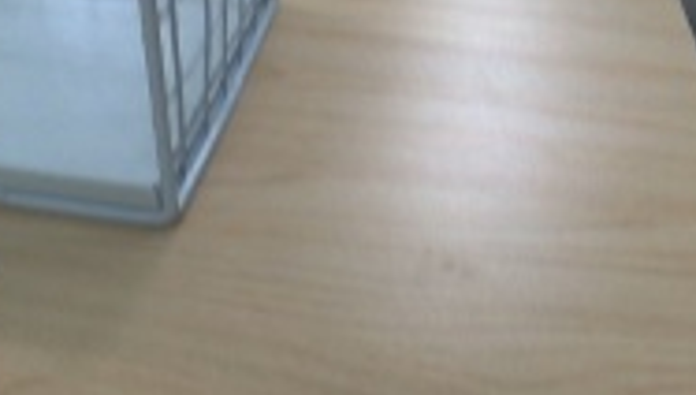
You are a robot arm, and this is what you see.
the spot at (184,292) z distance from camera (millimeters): 231
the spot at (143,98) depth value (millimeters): 280
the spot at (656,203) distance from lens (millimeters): 273
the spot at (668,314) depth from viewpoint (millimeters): 234
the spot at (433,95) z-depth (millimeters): 315
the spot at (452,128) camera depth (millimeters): 300
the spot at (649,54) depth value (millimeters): 348
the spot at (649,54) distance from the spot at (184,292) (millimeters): 227
